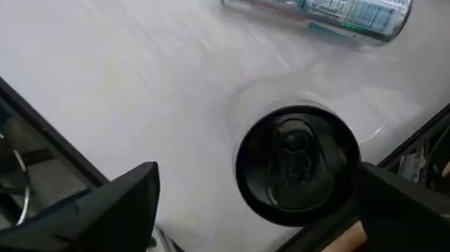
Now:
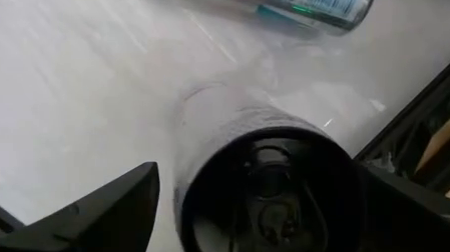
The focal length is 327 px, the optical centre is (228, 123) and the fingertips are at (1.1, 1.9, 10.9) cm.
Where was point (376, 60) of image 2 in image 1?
[415, 68]
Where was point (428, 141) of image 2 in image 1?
out of view
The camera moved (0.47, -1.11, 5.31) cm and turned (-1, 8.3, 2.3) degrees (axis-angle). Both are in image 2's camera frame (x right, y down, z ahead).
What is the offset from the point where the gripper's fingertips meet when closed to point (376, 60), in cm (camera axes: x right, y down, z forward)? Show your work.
In image 1: (415, 68)
Lens distortion: small
Corrected for the turn = (415, 68) rotated by (1, -8.3, -2.3) degrees = (355, 60)
Disparity in x = 355 − 376 = -21 px
Pixels from centre = 355 − 228 = 127 px
Depth = (focal length × move right − pixels from centre × move ahead) ÷ disparity = (327 × 0.47 − 127 × 5.31) ÷ (-21) = (153.69 − 674.37) ÷ (-21) = -520.68 ÷ (-21) = 24.8 cm
Right of the camera = (x − centre x) × depth ÷ focal length = (376 − 228) × 24.8 ÷ 327 = 11.2 cm
Down from the camera = (y − centre y) × depth ÷ focal length = (60 − 123) × 24.8 ÷ 327 = -4.8 cm
From the fingertips = (right, down, depth) − fingertips = (11.2, -4.8, 24.8) − (1.1, 1.9, 10.9) = (10.1, -6.7, 13.9) cm
Is that point where the fingertips would close? no
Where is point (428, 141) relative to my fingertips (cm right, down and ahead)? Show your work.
In image 1: out of view, so can't triangulate
Estimated depth ≈ 24.3 cm
Right of the camera ≈ 15.0 cm
Down from the camera ≈ 1.4 cm
From the fingertips = (right, down, depth) − fingertips = (15.0, 1.4, 24.3) − (1.1, 1.9, 10.9) = (13.9, -0.5, 13.4) cm
Is that point where the fingertips would close? no
